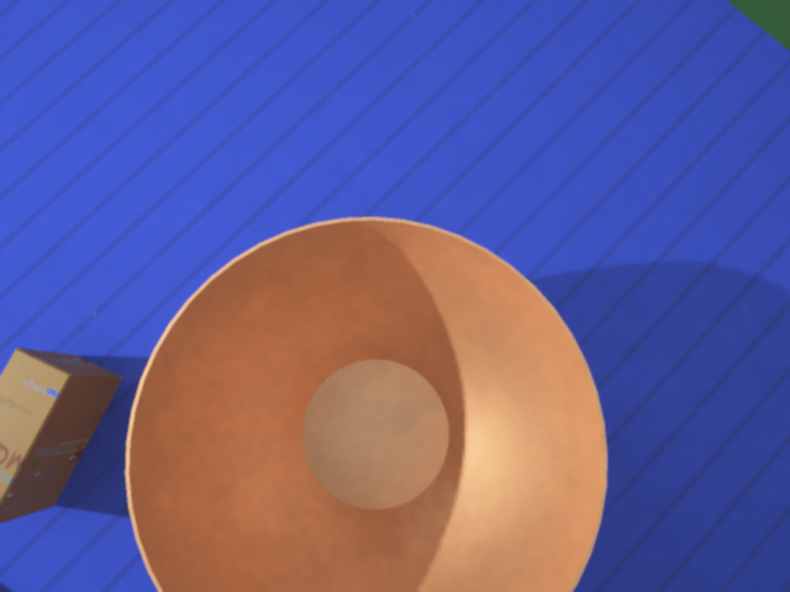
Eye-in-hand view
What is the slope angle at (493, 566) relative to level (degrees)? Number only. 62
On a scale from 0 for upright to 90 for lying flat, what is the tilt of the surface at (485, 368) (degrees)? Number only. 36
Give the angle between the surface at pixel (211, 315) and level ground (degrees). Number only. 77
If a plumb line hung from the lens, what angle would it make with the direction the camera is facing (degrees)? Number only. 9
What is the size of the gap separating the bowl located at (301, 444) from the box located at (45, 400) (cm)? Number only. 5.5
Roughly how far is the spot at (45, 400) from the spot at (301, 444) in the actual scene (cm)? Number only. 11.5
